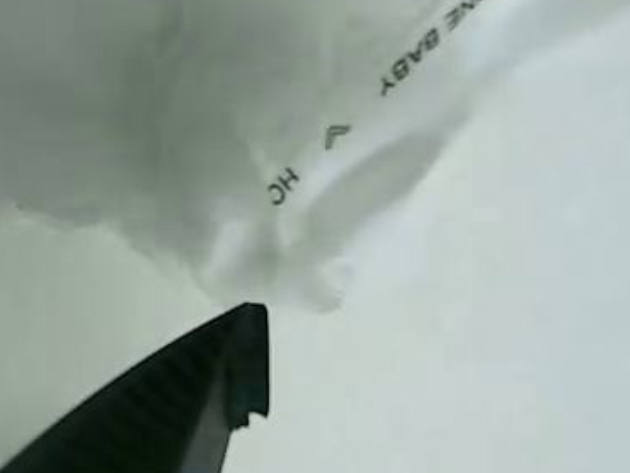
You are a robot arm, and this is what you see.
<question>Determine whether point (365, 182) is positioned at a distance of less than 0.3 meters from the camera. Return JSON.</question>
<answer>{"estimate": true}</answer>
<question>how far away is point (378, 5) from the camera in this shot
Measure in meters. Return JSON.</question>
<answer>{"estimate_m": 0.147}</answer>
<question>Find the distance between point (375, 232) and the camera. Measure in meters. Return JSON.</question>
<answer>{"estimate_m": 0.172}</answer>
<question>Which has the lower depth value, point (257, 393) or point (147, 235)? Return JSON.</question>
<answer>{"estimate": "point (257, 393)"}</answer>
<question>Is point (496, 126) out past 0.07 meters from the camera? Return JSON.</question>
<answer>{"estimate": true}</answer>
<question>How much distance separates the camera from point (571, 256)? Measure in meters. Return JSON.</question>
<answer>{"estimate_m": 0.174}</answer>
